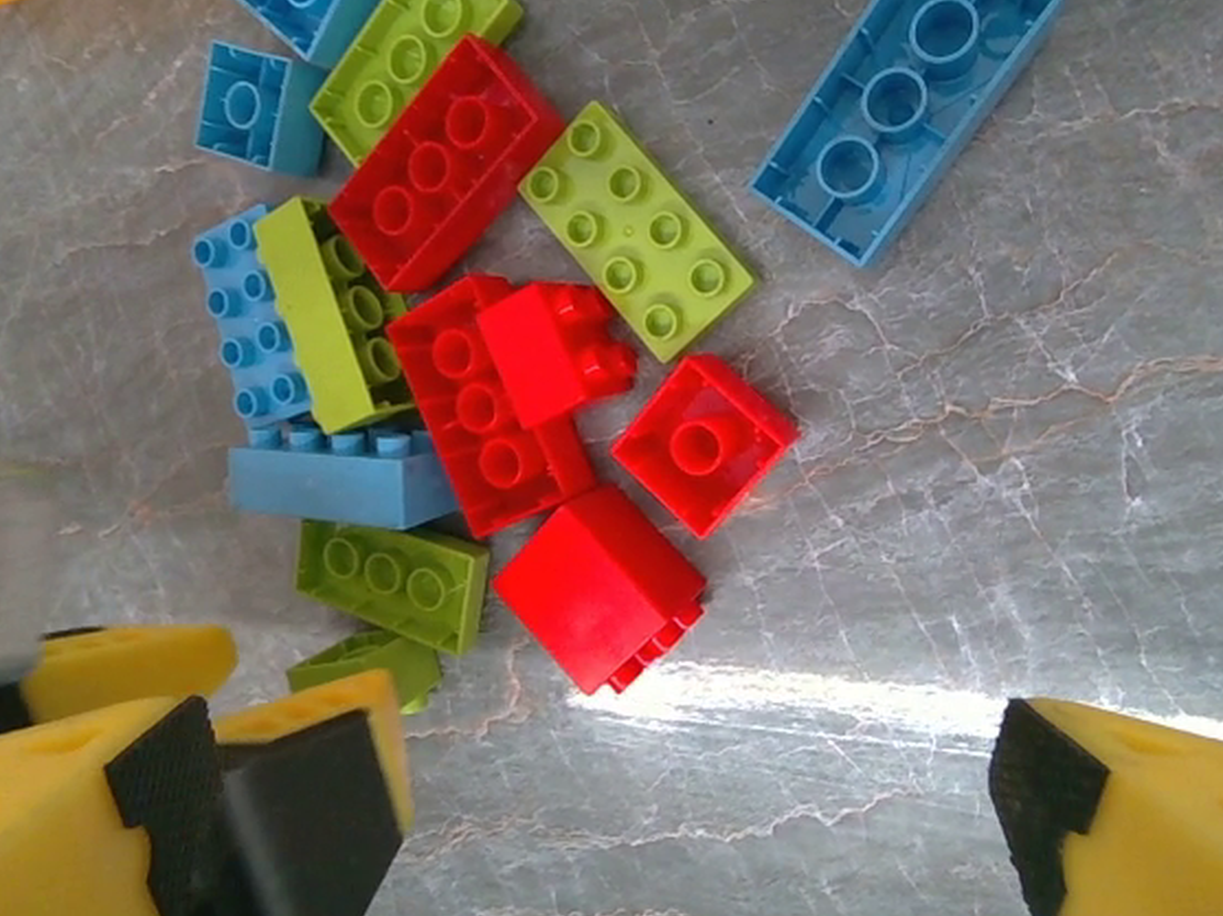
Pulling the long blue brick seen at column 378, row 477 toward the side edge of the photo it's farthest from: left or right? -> right
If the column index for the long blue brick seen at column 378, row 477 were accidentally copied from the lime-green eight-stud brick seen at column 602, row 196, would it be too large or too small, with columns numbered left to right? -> too large
